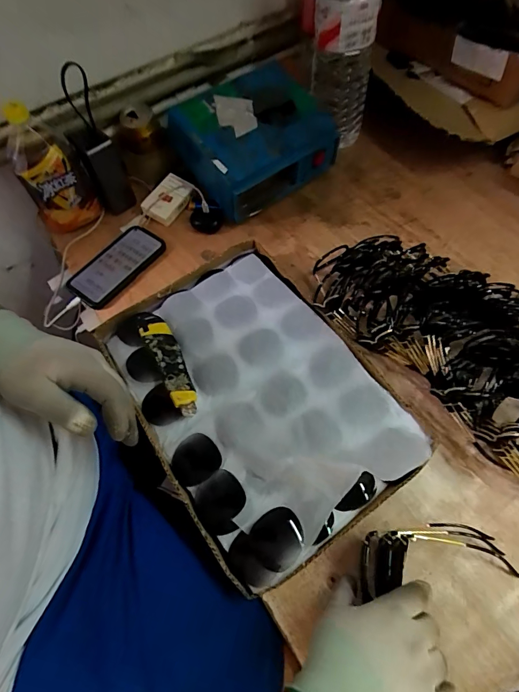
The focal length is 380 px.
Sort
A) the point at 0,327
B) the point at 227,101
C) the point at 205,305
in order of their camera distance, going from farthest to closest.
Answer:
the point at 227,101 > the point at 205,305 > the point at 0,327

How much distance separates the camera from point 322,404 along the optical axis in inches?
18.67

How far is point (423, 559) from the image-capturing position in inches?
16.80

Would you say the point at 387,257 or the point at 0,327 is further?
the point at 387,257

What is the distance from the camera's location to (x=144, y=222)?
70.7 centimetres

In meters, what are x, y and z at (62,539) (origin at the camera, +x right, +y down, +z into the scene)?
(-0.200, 0.197, 0.390)

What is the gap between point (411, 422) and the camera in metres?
0.465

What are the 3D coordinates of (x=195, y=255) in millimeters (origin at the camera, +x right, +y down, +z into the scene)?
(-111, -155, 662)

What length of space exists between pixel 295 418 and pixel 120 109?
1.993 feet

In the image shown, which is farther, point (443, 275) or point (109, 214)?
point (109, 214)

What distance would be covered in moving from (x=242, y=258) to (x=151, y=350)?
20.4 centimetres

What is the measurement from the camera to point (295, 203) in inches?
27.78

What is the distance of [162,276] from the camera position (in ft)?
2.094

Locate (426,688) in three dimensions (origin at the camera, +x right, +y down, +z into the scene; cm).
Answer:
(13.6, 28.0, 31.4)

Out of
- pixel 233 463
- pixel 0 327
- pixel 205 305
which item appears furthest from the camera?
pixel 205 305

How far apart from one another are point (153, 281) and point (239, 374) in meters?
0.245

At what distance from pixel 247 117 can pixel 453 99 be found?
0.367m

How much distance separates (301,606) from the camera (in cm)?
41.6

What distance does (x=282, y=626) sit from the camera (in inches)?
16.07

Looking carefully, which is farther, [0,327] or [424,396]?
[424,396]

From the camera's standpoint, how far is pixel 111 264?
0.642 metres

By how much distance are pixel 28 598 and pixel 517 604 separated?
49.0 cm

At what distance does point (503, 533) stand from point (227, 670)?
332 mm
